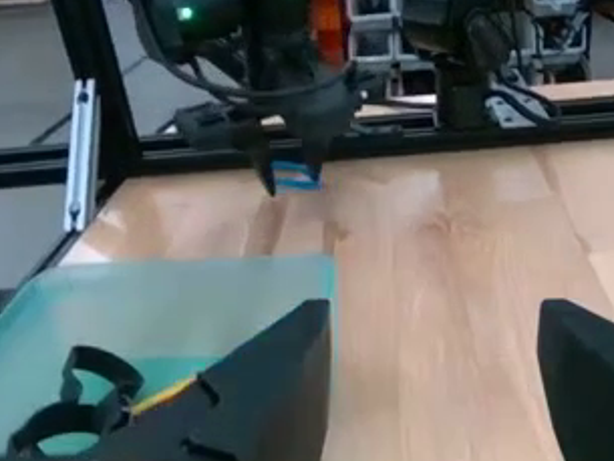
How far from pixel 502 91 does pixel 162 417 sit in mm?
635

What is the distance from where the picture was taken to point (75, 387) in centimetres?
36.7

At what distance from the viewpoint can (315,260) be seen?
383mm

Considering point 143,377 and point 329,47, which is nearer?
point 143,377

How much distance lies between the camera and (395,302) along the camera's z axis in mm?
442

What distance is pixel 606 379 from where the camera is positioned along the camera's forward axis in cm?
7.9

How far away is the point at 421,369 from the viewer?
1.250ft

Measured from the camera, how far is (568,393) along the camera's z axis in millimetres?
91

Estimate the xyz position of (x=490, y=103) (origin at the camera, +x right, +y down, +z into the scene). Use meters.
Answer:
(0.191, -0.132, 0.663)

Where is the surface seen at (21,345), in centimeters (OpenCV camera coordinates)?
(-16.8, 6.8, 40.5)

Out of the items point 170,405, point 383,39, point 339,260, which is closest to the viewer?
point 170,405

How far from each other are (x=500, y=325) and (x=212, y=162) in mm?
381

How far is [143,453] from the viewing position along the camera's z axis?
0.06 meters

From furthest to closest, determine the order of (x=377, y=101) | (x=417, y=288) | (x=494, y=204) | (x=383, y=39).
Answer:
(x=383, y=39)
(x=377, y=101)
(x=494, y=204)
(x=417, y=288)

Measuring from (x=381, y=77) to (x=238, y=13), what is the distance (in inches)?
70.31

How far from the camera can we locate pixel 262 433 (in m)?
0.07

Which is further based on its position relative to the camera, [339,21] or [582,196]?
[339,21]

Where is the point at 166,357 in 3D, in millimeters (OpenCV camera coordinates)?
(-88, 81, 428)

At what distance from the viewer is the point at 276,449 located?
0.07m

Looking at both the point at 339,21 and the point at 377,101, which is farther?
the point at 339,21

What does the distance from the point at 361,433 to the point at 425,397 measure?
4.2cm

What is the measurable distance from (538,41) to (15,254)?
1.93m

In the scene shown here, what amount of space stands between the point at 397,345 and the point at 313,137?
193 millimetres
